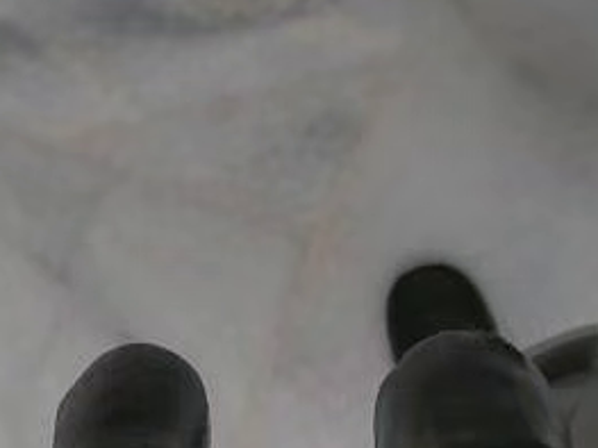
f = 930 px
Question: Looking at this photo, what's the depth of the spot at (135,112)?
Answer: Approx. 62.1 cm.

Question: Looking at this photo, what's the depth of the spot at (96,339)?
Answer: Approx. 62.6 cm.

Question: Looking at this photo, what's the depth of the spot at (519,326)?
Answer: Approx. 59.0 cm.

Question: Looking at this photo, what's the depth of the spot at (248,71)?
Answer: Approx. 61.2 cm.

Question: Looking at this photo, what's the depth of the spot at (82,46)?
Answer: Approx. 62.7 cm.

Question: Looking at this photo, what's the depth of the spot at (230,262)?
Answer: Approx. 61.3 cm.

